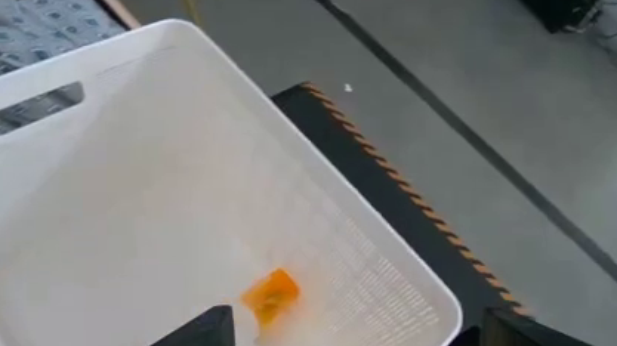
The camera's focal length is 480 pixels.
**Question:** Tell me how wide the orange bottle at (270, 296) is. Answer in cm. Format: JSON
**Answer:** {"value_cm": 5.7}

